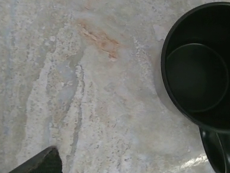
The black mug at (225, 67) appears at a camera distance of 8.7 inches.
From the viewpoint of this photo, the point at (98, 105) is 9.4 inches away.
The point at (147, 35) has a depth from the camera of 9.3 inches.
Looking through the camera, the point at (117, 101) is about 9.3 inches away.
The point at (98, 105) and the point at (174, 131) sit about 3.1 inches from each other.
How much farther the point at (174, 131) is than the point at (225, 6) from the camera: 3.6 inches.
